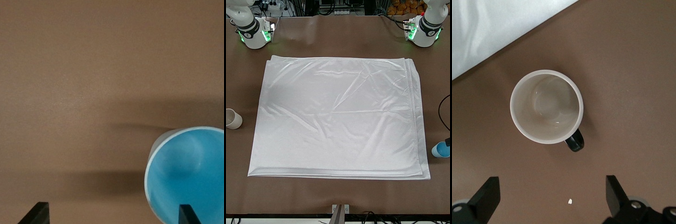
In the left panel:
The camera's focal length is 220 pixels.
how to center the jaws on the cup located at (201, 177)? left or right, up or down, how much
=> right by 8.3 centimeters, then up by 1.1 centimeters
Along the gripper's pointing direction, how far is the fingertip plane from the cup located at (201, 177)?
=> 5.5 centimeters
